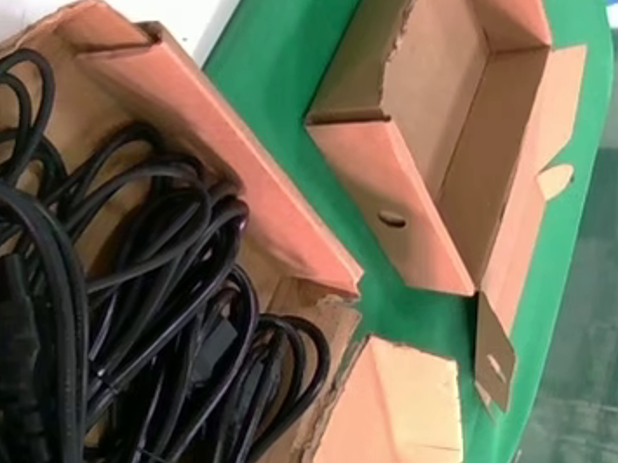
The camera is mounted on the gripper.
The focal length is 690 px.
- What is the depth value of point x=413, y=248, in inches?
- 17.6 inches
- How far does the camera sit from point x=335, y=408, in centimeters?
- 36.2 centimeters
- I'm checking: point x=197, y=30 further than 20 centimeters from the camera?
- yep
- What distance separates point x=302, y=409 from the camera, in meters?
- 0.323 meters
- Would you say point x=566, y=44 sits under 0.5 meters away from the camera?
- nope
